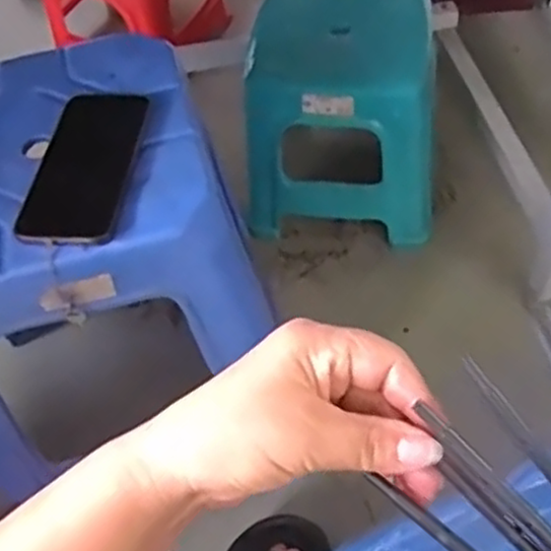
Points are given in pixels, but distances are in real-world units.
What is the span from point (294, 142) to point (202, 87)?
179mm

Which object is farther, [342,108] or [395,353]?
[342,108]

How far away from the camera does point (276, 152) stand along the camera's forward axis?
0.99 metres

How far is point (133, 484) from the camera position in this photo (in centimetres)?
30.9

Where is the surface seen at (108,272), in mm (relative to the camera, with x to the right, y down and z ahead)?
(-132, -3, 590)

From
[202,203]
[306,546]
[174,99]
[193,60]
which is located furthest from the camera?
[193,60]

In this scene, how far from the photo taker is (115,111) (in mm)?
653

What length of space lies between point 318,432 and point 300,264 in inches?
31.16

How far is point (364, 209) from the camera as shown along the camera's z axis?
3.373 ft

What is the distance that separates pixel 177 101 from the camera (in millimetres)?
661

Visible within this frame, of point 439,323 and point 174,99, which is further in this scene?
point 439,323

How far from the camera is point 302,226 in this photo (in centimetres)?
112.4

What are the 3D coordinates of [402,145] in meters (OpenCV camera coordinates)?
(0.166, -0.170, 0.948)

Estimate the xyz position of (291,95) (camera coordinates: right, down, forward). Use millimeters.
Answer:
(21, -226, 915)

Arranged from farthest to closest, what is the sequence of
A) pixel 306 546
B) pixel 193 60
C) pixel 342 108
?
pixel 193 60
pixel 342 108
pixel 306 546

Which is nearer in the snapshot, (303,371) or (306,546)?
(303,371)

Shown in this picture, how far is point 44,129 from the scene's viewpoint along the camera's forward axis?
67.6 cm

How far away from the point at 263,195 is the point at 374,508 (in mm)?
452

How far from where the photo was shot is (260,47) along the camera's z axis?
959 millimetres

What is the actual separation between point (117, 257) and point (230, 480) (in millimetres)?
314

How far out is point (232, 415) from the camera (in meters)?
0.31

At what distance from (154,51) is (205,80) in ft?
1.69

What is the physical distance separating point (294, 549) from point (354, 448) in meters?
0.53
